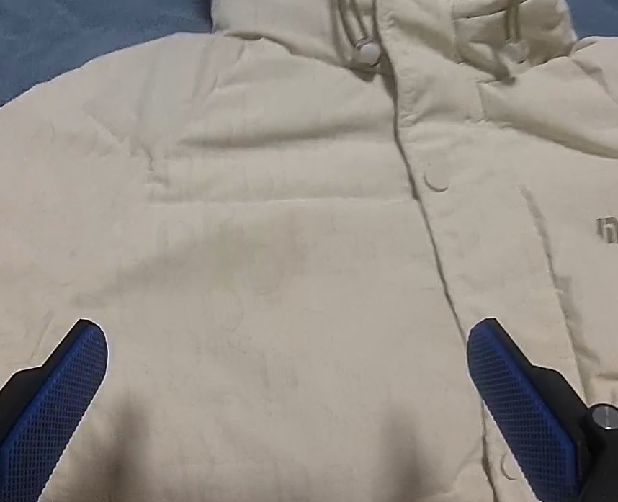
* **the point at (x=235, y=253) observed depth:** 7.5 inches.
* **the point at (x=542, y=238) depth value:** 8.4 inches.
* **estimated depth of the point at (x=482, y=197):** 8.7 inches.
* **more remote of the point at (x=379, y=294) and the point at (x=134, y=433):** The point at (x=379, y=294).
